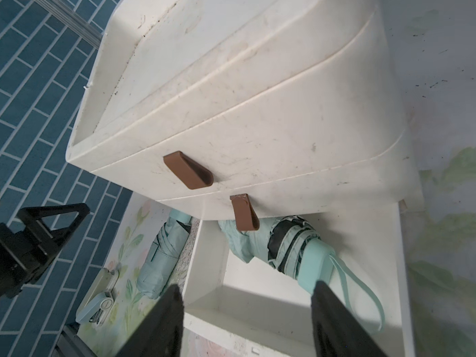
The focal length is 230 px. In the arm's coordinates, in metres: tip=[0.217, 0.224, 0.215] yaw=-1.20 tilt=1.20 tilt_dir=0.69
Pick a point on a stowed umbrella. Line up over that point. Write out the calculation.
Stowed umbrella: at (292, 249)
Where the gripper would land: (370, 320)
Gap right in the image ~ -0.048 m
Gap up in the image ~ 0.059 m
Image right, in the arm's axes = (cos(yaw), sin(yaw)) = (cos(-1.20), sin(-1.20)) = (0.362, -0.932)
Image up, in the arm's axes = (-sin(yaw), cos(yaw)) = (0.932, 0.362)
Move = gap right * image right + gap up * image up = -0.048 * (0.362, -0.932) + 0.059 * (0.932, 0.362) = (0.038, 0.066) m
New position = tip + move = (0.217, 0.224) + (0.038, 0.066) = (0.255, 0.290) m
Distance to move = sqrt(0.038**2 + 0.066**2) = 0.076 m
Lined up before the move (within 0.02 m)? 0.076 >= 0.02, so no
